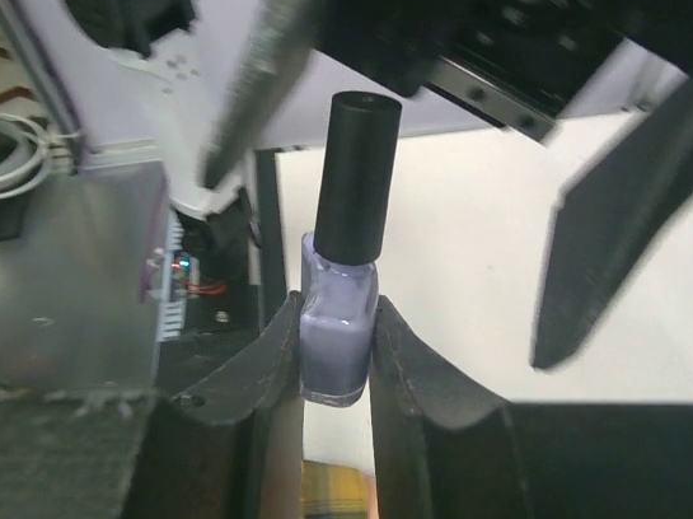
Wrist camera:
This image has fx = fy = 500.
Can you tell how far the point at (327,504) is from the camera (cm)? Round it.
44 centimeters.
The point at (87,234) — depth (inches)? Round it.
28 inches.
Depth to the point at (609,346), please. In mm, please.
590 millimeters.
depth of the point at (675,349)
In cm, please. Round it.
59 centimeters.
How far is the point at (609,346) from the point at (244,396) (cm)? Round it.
61 centimeters.
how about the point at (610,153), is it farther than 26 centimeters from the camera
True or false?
False.
